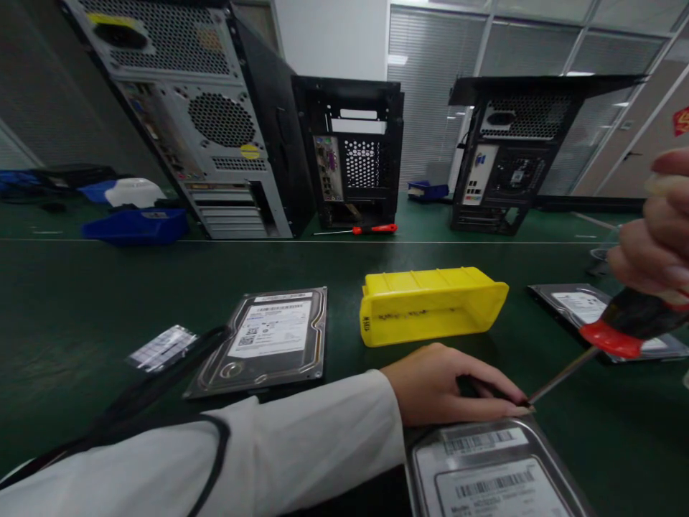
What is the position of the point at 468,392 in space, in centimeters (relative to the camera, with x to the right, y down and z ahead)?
(11.1, 16.1, 18.2)

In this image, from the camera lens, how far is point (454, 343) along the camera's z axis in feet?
0.75

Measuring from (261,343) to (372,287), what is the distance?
0.13m

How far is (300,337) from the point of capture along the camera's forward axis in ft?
0.79

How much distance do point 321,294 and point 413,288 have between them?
0.428 feet

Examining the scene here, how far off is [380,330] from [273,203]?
1.251ft

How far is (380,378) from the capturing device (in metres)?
0.17

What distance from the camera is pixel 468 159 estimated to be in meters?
0.42

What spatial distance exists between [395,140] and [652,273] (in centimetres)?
46.9

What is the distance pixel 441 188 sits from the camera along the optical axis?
0.78 m

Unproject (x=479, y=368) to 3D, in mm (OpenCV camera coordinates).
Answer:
(102, 112, 153)

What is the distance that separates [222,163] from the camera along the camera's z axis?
1.427ft

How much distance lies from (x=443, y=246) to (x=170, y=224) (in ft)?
1.92

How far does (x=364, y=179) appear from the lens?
1.575 feet

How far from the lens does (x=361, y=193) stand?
0.51m

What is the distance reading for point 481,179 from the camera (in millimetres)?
438

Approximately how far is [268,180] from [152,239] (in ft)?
1.01

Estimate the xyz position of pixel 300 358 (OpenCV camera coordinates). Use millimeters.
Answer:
(-37, 121, 220)

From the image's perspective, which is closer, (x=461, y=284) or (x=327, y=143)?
(x=461, y=284)
